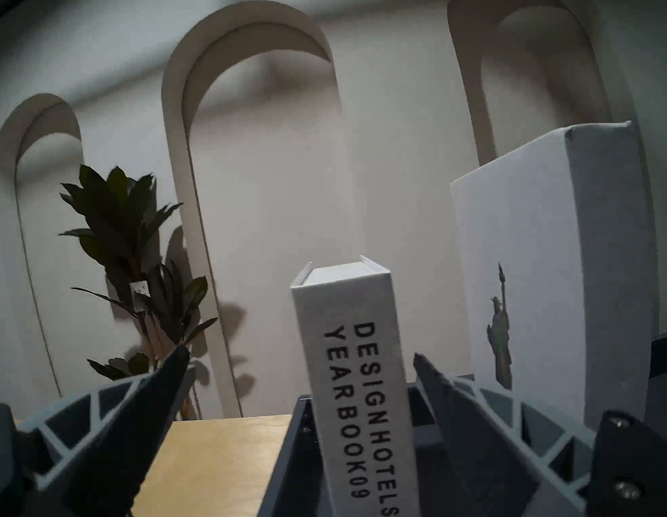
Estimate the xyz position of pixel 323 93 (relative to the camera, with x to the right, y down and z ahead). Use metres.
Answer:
(-0.039, -0.777, 1.539)

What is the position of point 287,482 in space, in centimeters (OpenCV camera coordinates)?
(-3.7, 18.6, 25.1)

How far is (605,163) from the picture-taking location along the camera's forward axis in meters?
0.127

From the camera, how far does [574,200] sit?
0.131 meters

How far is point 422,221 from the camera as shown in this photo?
53.41 inches

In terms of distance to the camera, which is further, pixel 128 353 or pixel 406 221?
pixel 128 353

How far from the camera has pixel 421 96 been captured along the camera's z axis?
4.351 feet

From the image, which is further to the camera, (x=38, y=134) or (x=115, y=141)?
(x=38, y=134)

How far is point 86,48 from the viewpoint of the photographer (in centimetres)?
142.9

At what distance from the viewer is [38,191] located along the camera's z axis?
1.706 metres

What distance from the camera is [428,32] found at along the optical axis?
4.285ft

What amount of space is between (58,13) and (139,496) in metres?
2.422

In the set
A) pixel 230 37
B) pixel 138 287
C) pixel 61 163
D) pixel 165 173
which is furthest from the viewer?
pixel 61 163

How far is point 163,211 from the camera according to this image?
1.309 meters

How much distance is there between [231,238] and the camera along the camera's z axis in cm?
162.8

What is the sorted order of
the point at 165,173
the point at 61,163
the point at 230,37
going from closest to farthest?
the point at 165,173 < the point at 230,37 < the point at 61,163

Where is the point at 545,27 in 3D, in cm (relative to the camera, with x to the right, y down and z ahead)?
(104.0, -112.8, 143.2)

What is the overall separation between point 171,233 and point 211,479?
4.119 feet

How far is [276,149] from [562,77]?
1407mm

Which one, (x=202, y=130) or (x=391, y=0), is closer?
(x=391, y=0)

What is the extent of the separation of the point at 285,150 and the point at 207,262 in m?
0.677

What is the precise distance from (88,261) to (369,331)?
2093 mm

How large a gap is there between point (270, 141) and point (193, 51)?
59.9 cm
